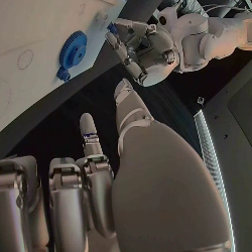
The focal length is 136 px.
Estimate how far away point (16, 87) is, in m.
0.141
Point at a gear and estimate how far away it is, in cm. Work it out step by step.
Pixel: (73, 50)
Edge pixels: (64, 69), (83, 32)
Size in the image = √((83 - 64)² + (69 - 32)²) = 42 px
Physical size ≈ 6.0 cm
Distance = focal length × physical size / size in the image = 136 × 6.0 / 42 = 19.4 cm
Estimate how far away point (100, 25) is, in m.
0.241
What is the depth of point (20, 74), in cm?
13.5
